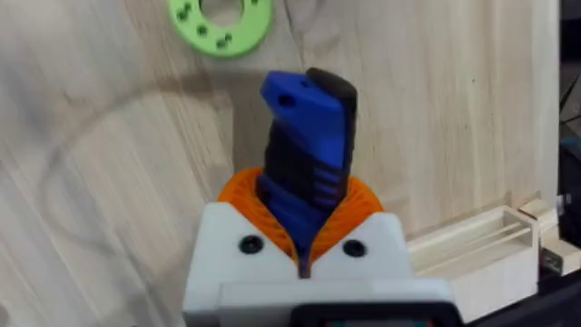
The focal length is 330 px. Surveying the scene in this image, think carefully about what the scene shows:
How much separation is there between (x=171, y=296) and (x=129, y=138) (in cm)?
17.9

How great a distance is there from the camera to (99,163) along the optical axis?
0.308 metres

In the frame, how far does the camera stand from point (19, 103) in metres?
0.280

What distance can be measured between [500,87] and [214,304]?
0.417 m

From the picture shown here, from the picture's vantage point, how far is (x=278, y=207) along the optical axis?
6.86 inches

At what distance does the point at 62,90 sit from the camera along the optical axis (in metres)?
0.285

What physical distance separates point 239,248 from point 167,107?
0.713ft

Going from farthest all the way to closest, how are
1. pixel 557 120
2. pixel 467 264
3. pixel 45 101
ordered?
1. pixel 557 120
2. pixel 467 264
3. pixel 45 101

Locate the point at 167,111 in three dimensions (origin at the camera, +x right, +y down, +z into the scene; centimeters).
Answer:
(-11.9, -4.4, 31.0)

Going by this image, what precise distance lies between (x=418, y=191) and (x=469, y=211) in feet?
0.292

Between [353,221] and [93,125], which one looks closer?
[353,221]

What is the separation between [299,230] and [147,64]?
0.716 feet

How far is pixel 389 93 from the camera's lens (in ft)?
1.187

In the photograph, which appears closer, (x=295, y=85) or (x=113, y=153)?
(x=295, y=85)

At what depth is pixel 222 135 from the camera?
32.9cm

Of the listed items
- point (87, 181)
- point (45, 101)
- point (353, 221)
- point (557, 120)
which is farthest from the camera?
point (557, 120)

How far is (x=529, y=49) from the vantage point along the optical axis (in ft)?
1.290

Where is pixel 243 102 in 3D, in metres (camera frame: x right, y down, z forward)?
(-0.050, -0.055, 0.325)

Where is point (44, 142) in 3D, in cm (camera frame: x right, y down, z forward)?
(-22.1, -1.4, 29.2)

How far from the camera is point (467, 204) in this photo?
43.1cm

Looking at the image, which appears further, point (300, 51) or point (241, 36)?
point (300, 51)

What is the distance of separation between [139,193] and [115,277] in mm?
96

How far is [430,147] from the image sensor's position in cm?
39.3
